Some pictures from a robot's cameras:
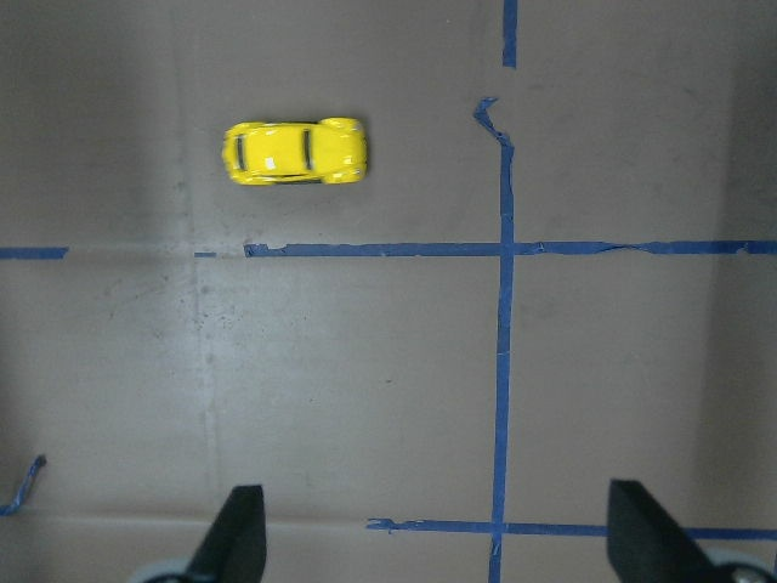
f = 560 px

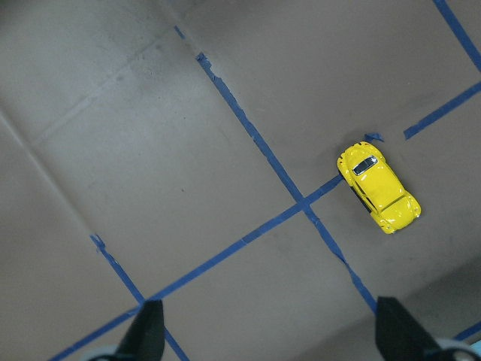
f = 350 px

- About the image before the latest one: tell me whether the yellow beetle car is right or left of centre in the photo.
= left
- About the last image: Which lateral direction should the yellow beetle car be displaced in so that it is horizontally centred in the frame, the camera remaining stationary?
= left
